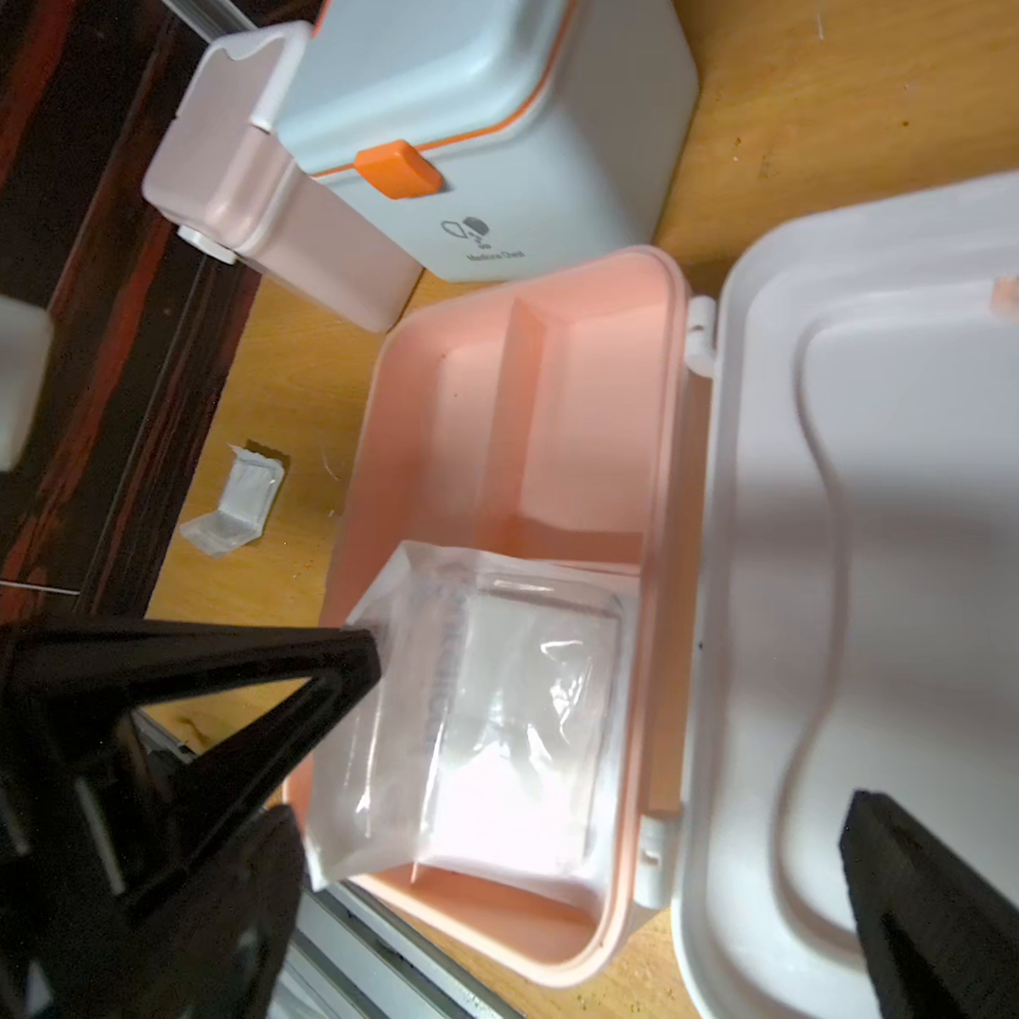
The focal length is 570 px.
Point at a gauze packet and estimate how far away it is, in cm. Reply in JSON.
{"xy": [498, 723], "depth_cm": 17.6}
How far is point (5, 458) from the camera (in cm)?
10.6
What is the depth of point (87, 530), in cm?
64.7
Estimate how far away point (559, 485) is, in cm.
22.4
